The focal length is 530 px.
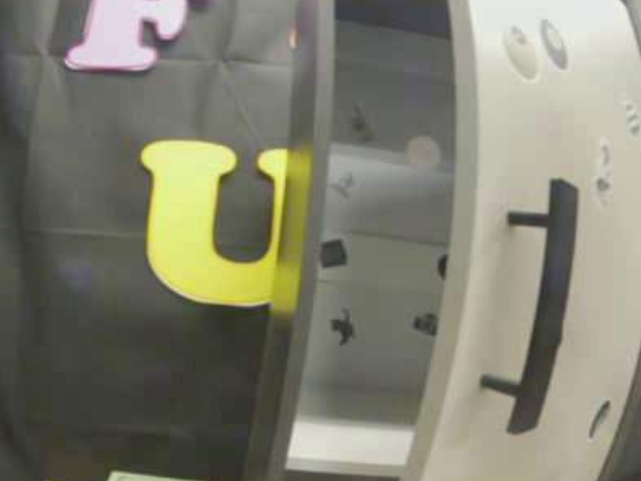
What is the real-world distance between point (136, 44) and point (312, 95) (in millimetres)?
710

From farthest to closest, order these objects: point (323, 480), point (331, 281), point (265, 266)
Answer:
point (265, 266)
point (331, 281)
point (323, 480)

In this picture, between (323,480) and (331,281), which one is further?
(331,281)

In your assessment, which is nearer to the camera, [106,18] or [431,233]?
[431,233]

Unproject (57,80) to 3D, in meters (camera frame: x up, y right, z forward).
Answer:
(0.398, -0.510, 0.939)

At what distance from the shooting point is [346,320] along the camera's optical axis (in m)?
0.785

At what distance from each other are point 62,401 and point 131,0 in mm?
1000

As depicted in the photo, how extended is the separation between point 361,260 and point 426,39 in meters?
0.450

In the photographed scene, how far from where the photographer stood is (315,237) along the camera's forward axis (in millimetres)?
456

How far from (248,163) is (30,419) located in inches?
28.13

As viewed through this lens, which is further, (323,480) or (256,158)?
(256,158)

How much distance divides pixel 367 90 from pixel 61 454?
0.942 meters

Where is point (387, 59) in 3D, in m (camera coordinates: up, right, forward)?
(0.341, 0.128, 0.829)

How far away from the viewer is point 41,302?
860 millimetres

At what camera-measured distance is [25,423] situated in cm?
82.6

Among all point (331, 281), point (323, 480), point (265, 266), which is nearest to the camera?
point (323, 480)

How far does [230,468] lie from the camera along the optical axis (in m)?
0.898

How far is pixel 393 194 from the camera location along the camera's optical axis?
2.660 feet

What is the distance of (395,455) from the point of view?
50.4cm

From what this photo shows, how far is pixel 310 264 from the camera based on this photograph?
17.84 inches

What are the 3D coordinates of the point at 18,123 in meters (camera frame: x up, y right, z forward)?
(0.293, -0.581, 0.901)

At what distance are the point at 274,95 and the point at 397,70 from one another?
30.7cm

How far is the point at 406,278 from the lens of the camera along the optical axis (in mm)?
800
